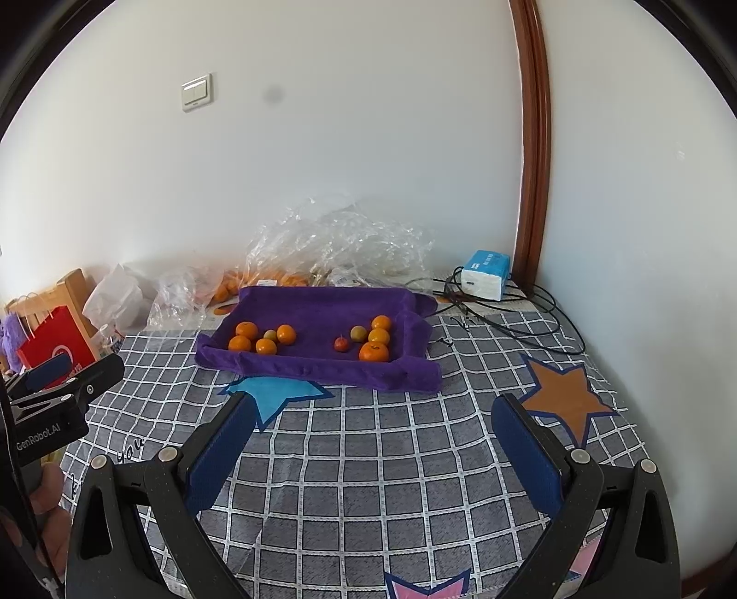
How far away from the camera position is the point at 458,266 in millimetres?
707

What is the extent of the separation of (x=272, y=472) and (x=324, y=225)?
1.661ft

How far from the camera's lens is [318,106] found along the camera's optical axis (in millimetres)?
490

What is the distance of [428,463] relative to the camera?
27.8 centimetres

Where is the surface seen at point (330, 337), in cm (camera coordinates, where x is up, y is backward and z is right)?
(-3.9, -47.2, -7.2)

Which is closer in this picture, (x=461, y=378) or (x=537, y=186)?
(x=461, y=378)

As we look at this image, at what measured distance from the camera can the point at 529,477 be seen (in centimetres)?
7.0

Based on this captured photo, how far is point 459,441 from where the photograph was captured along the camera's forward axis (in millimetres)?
299

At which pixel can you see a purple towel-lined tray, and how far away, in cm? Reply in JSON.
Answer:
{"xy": [318, 304], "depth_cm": 55.2}

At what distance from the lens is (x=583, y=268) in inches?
18.29

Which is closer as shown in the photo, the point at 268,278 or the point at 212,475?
the point at 212,475

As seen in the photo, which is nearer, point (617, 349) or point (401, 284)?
point (617, 349)

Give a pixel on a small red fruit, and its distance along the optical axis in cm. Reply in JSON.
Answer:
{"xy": [341, 343], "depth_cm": 43.6}

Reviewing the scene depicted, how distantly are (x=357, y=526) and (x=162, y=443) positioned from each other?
0.283 m

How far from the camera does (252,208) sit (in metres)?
0.604

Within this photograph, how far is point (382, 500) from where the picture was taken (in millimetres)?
246

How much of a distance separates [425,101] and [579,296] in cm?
53.9

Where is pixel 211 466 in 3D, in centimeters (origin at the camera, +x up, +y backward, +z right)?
(-4.6, -6.7, -4.9)

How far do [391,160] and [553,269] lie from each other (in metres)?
0.456
